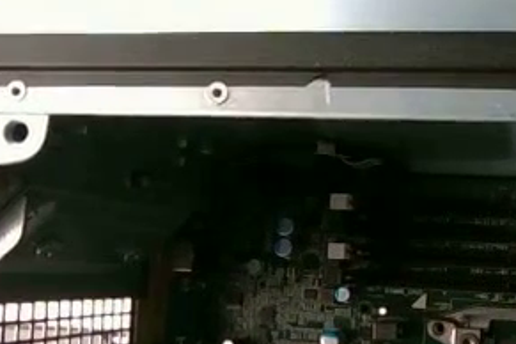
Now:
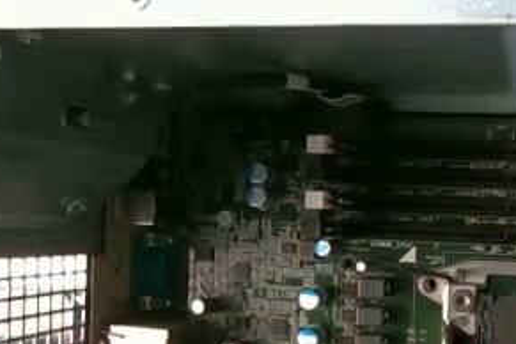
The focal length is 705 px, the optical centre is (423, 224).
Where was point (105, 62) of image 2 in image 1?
[169, 135]
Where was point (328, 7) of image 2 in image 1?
[371, 106]
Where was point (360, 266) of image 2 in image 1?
[376, 311]
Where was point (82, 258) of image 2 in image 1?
[128, 300]
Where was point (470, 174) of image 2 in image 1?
[476, 230]
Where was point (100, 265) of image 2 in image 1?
[142, 307]
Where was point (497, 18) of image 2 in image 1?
[503, 116]
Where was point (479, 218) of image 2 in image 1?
[483, 269]
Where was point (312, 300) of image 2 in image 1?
[332, 342]
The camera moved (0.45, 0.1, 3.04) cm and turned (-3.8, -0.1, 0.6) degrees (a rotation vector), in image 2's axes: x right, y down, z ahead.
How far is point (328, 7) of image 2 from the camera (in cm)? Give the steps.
In image 1: (371, 106)
Lens distortion: small
With the camera's turn undone = (371, 106) rotated by (3.8, 0.1, -0.6) degrees = (370, 58)
Parallax in y = 58 - 7 = 51 px
Pixels from centre = 58 - 224 = -166 px
Depth = (focal length * move down - pixels from centre * move ahead) / parallax = (705 * 0.1 - (-166) * 3.04) / 51 = (70.5 - (-504.64)) / 51 = 575.14 / 51 = 11.3 cm
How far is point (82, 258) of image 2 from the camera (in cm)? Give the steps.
In image 1: (128, 300)
Lens distortion: small
With the camera's turn undone = (128, 300) rotated by (3.8, 0.1, -0.6) degrees = (131, 256)
Parallax in x = 131 - 82 = 49 px
Pixels from centre = 131 - 423 = -292 px
Depth = (focal length * move right - pixels from centre * move ahead) / parallax = (705 * 0.45 - (-292) * 3.04) / 49 = (317.25 - (-887.68)) / 49 = 1204.93 / 49 = 24.6 cm
